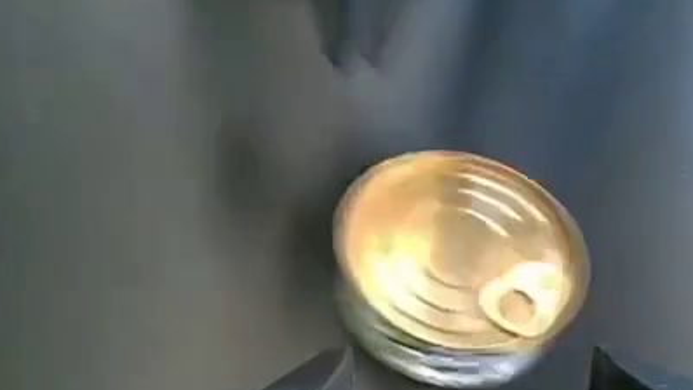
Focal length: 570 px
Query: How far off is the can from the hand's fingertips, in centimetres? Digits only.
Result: 8.5
